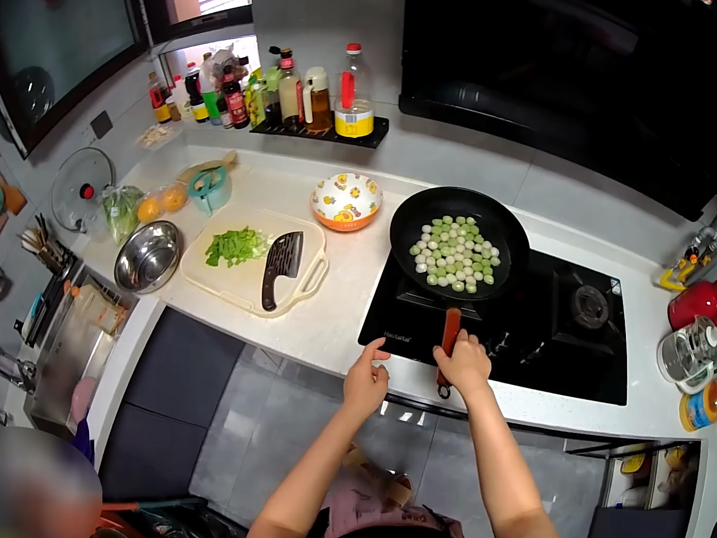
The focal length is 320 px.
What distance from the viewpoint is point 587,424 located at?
0.57 m

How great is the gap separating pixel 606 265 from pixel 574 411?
0.53m

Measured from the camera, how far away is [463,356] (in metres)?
0.46

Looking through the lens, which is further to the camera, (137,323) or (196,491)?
(196,491)

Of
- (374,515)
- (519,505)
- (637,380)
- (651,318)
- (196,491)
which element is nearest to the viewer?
(519,505)

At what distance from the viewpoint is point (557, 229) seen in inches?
34.45

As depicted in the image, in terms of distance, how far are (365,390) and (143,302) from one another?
0.80 metres

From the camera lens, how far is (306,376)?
4.841 ft

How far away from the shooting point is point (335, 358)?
72.6 centimetres

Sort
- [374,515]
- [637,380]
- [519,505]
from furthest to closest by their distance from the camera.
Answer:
[637,380]
[374,515]
[519,505]

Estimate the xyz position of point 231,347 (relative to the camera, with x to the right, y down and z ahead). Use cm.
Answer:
(-61.5, 36.6, 140.0)

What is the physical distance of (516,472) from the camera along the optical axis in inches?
12.75

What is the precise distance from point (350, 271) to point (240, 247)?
32.1 cm

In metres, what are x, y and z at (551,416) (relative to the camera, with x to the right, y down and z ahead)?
(0.454, 0.354, 0.595)

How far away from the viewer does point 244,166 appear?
43.83 inches

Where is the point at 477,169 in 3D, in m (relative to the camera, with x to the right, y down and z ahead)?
(0.354, -0.304, 0.881)

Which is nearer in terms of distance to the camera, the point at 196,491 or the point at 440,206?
the point at 440,206

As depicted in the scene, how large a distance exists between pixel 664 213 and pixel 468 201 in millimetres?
731

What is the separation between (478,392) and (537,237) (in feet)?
2.13

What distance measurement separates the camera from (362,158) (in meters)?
0.96

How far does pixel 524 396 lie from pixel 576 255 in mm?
512

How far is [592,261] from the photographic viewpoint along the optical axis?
836 mm

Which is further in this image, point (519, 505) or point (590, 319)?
point (590, 319)
